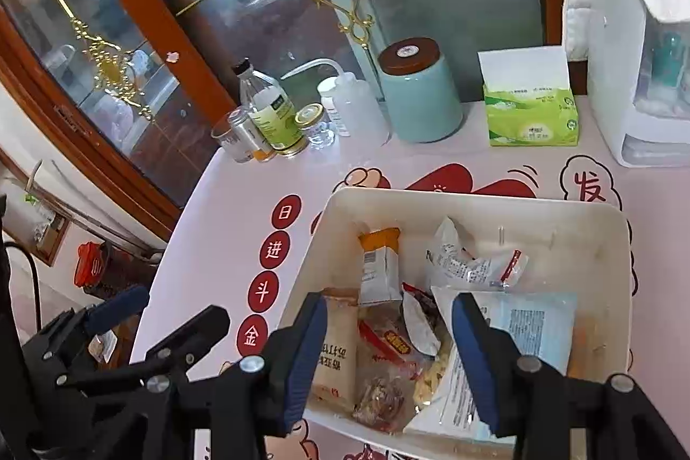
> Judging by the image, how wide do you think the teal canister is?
It's about 99 millimetres across.
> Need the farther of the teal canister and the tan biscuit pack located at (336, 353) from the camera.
The teal canister.
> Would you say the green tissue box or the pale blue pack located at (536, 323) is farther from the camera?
The green tissue box, it's more distant.
